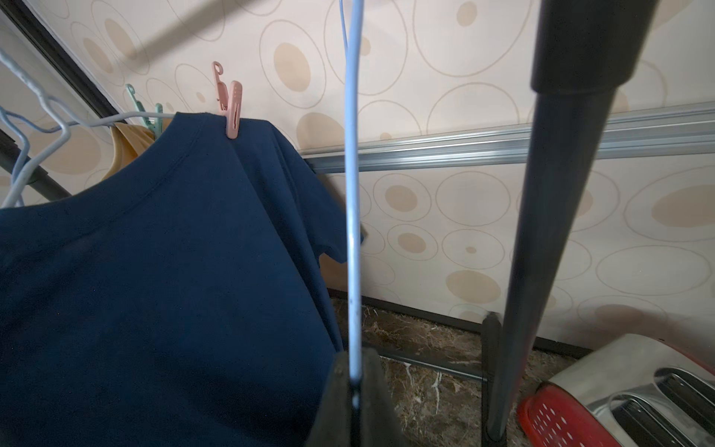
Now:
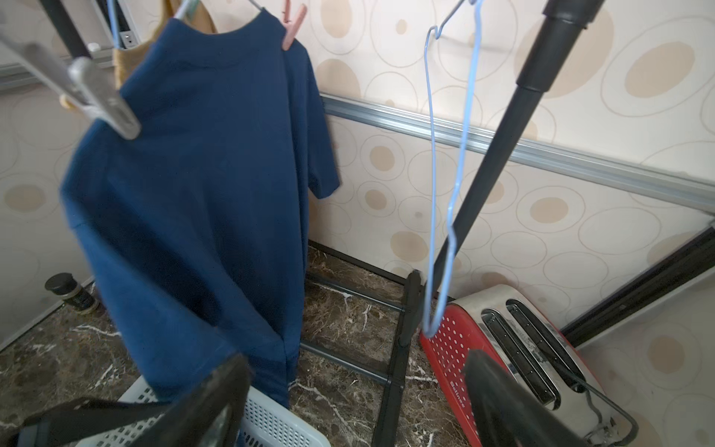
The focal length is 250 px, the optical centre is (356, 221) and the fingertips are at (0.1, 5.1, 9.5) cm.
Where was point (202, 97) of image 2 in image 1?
[95, 267]
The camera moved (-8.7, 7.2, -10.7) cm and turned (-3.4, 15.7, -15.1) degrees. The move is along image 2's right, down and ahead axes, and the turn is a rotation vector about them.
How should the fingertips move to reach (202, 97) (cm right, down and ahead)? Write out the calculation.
Same point in image 1: (95, 267)
Lens distortion: small
With the camera's turn undone = (95, 267) rotated by (3.4, -15.7, 15.1) degrees = (-115, 156)
Shift in x = -115 - 202 = -317 px
Pixels from centre = -115 - 356 = -471 px
Depth = (focal length * move right - pixels from centre * move ahead) / shift = (250 * (-8.7) - (-471) * (-10.7)) / (-317) = (-2175 - 5039.7) / (-317) = -7214.7 / (-317) = 22.8 cm
Right of the camera ≈ -14.1 cm
Down from the camera ≈ -10.6 cm
From the fingertips = (right, down, depth) - fingertips = (-14.1, -10.6, 22.8) - (0.1, 5.1, 9.5) = (-14.2, -15.7, 13.3) cm
Between the fingers? no
